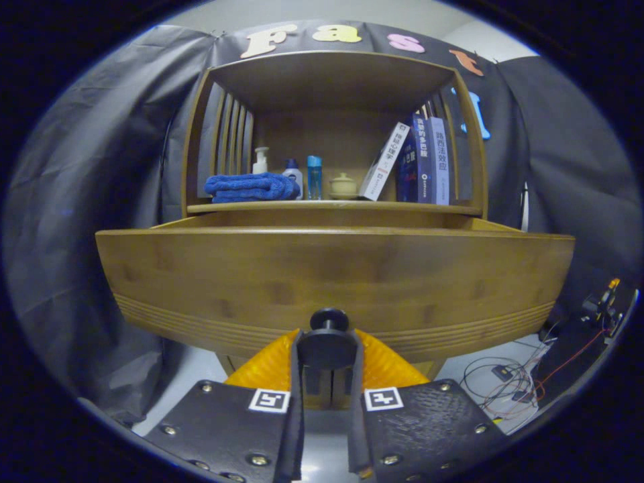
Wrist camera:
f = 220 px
Depth of the wide wooden drawer at (334, 282) from the viewer?
1) 0.289 m
2) 0.076 m
3) 0.563 m
4) 0.148 m
4

Depth of the folded blue towel at (250, 187) from the viewer?
1) 0.050 m
2) 0.194 m
3) 0.099 m
4) 0.383 m
4

Depth of pixel (293, 291) from the viewer?
1) 0.153 m
2) 0.073 m
1

Depth of the wooden cabinet at (334, 134) from the viewer?
1) 0.418 m
2) 0.634 m
2

Depth of the white pump bottle at (261, 161) from the viewer?
1) 0.584 m
2) 0.992 m
1

